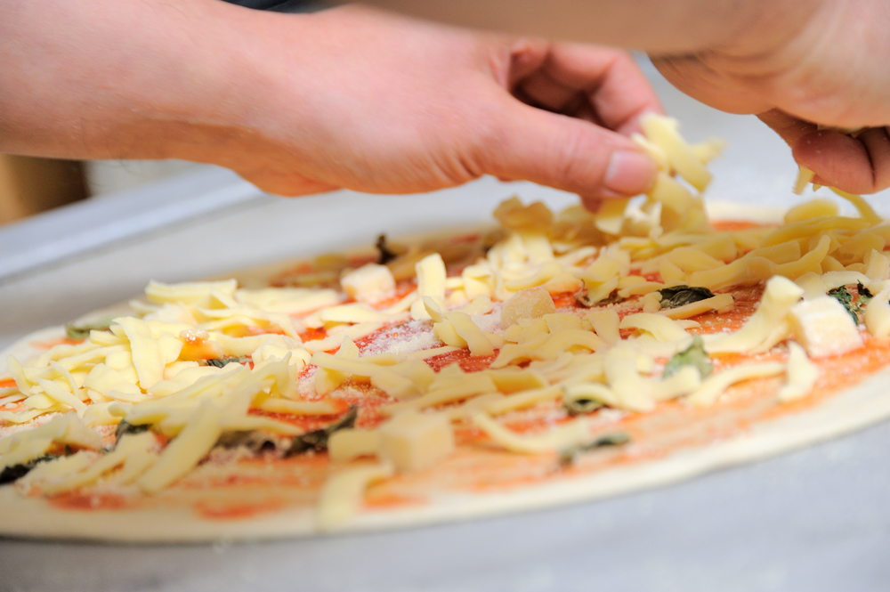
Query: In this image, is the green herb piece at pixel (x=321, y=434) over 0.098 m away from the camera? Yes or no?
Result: Yes.
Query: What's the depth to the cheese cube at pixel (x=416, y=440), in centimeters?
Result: 21.9 cm.
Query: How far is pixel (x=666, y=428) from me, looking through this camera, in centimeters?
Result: 22.9 cm.
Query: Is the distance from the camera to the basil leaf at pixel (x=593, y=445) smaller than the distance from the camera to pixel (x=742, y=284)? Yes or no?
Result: Yes.
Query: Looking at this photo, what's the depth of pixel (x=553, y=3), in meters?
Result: 0.193 m.
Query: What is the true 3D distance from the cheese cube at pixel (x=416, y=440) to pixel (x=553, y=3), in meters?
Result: 0.100 m.
